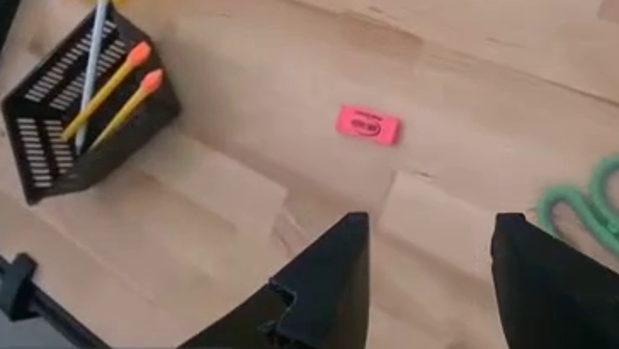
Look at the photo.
Camera-wise, pixel (230, 257) or pixel (444, 45), which is closer? pixel (444, 45)
Depth reading at pixel (325, 142) in mm? 414
what depth is pixel (573, 334) at
Give it in mm. 70
What distance separates pixel (500, 36) from the camera in mm? 349
How long would a straight line from pixel (230, 257) to pixel (500, 36) be in mm? 265
